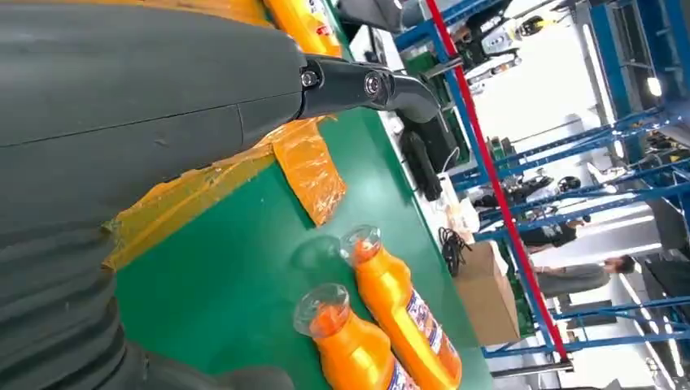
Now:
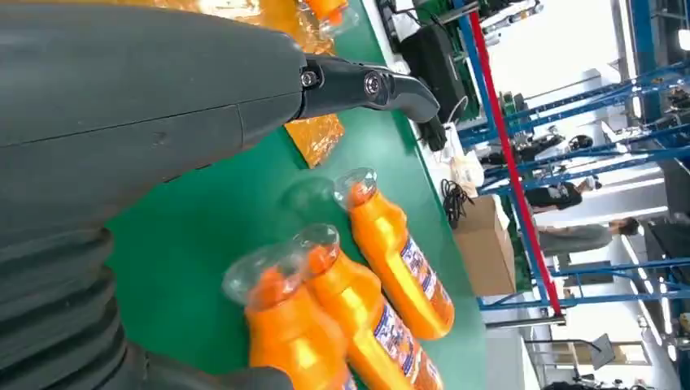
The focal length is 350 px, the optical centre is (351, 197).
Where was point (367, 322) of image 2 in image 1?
[379, 382]
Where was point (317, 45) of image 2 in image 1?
hidden
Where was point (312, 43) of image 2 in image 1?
hidden
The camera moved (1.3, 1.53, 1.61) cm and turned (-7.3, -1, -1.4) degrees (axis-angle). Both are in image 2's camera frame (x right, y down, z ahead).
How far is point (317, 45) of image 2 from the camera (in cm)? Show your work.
In image 1: hidden, so can't triangulate
Depth ≈ 48.4 cm
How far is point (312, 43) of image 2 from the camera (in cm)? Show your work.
In image 1: hidden, so can't triangulate
Depth ≈ 46.9 cm
